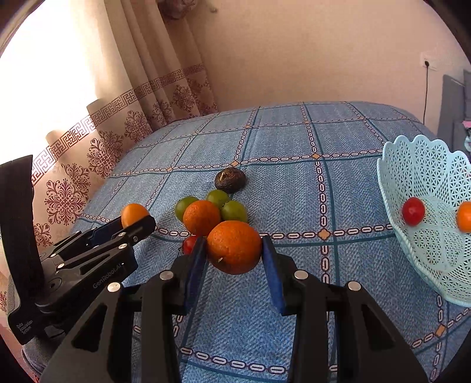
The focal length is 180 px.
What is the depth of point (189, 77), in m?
0.892
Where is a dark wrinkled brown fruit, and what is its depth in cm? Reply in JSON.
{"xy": [230, 180], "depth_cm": 23.0}
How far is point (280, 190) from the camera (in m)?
0.219
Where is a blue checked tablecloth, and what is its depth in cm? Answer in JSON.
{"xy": [265, 326], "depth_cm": 11.7}
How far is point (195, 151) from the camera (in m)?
0.337
